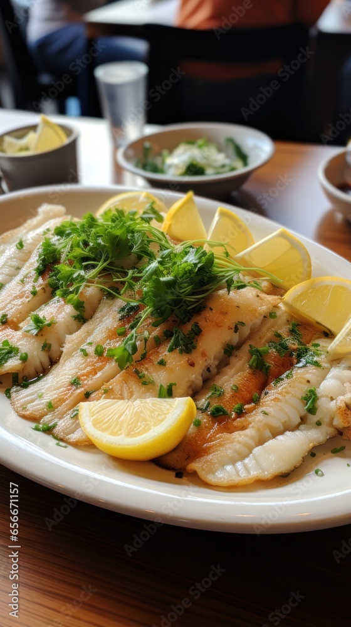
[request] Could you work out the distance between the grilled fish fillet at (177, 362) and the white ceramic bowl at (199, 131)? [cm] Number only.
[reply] 36.3
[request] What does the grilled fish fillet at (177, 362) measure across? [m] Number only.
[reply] 0.050
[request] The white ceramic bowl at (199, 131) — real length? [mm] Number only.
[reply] 147
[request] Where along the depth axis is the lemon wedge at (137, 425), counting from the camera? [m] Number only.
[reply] 0.458
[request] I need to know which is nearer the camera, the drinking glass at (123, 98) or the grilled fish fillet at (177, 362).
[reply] grilled fish fillet
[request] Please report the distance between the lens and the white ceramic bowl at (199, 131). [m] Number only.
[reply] 0.784
